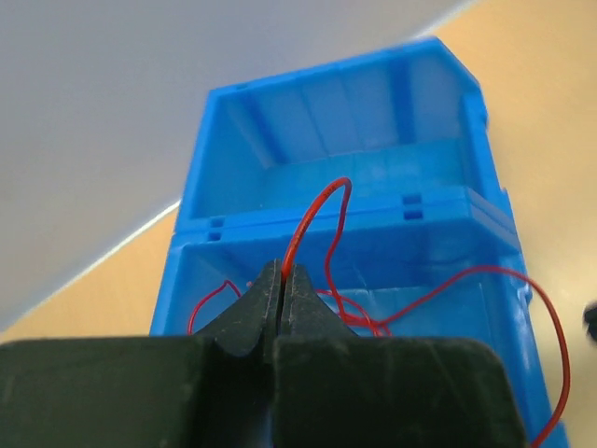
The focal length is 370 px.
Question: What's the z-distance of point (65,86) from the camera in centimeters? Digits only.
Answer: 30.5

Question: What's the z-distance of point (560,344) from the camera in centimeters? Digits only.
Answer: 25.0

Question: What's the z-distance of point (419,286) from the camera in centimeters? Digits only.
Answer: 29.7

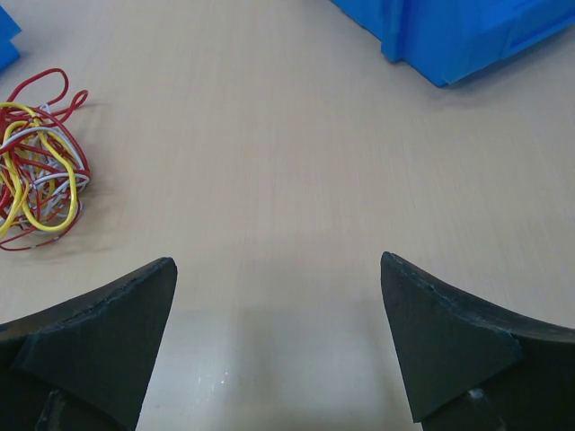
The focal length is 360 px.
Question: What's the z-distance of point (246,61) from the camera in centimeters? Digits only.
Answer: 30.3

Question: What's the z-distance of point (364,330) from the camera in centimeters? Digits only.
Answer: 18.1

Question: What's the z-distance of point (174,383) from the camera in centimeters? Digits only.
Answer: 18.2

